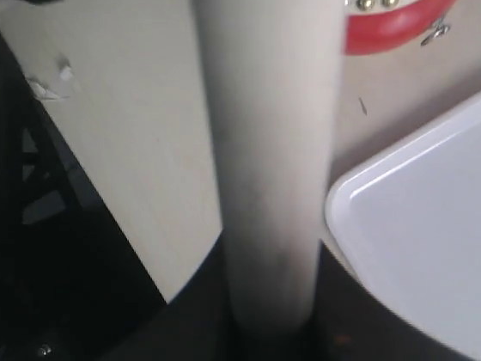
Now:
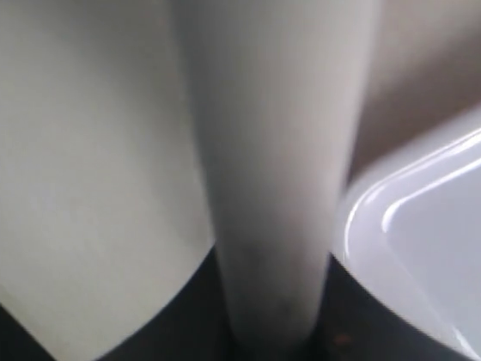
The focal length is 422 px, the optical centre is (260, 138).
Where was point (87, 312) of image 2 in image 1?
[194, 265]
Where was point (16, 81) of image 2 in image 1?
[190, 137]
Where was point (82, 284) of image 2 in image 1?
[196, 246]
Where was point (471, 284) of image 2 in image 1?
[390, 236]
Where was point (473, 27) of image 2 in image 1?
[382, 124]
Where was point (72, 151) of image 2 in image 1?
[209, 171]
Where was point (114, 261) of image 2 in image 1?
[217, 231]
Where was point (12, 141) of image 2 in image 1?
[179, 165]
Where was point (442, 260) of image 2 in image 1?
[377, 224]
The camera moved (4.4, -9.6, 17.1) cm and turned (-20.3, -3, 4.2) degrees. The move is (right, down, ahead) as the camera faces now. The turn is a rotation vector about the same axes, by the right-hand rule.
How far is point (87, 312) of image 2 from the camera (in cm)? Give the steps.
In image 1: (194, 265)
Lens distortion: small
Without the rotation = (194, 265) rotated by (20.3, 3, -4.2) degrees = (223, 115)
Parallax in y = 115 - 312 = -197 px
Pixels from centre = 115 - 138 = -23 px
Depth = (focal length * move down - pixels from centre * move ahead) / parallax = (422 * (-9.6) - (-23) * 17.1) / (-197) = (-4051.2 - (-393.3)) / (-197) = -3657.9 / (-197) = 18.6 cm
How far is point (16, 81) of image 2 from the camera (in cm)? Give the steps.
In image 1: (190, 137)
Lens distortion: small
Without the rotation = (190, 137) rotated by (20.3, 3, -4.2) degrees = (203, -14)
Parallax in x = 203 - 16 = 187 px
Pixels from centre = 203 - 260 = -57 px
Depth = (focal length * move right - pixels from centre * move ahead) / parallax = (422 * 4.4 - (-57) * 17.1) / 187 = (1856.8 - (-974.7)) / 187 = 2831.5 / 187 = 15.1 cm
